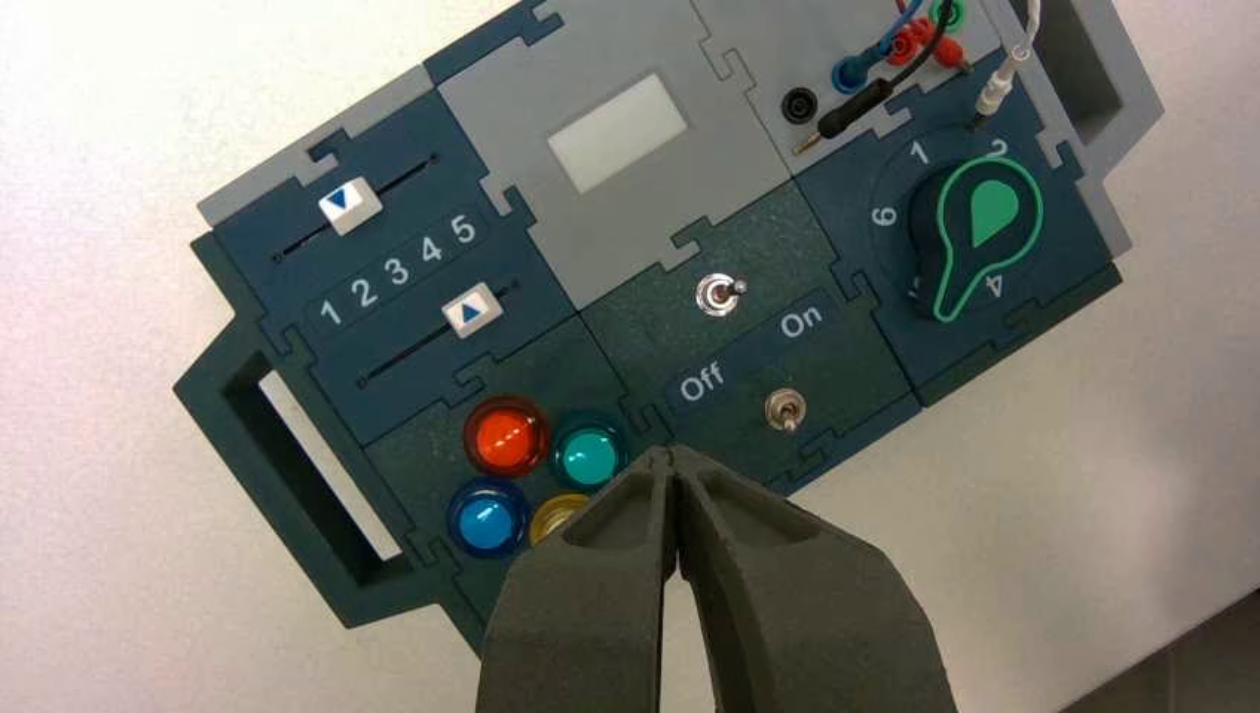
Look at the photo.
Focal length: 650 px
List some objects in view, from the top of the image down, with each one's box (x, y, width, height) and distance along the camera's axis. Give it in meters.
- blue gray task board: [175, 0, 985, 649], 0.248 m
- black probe plug: [793, 79, 103, 77], 0.218 m

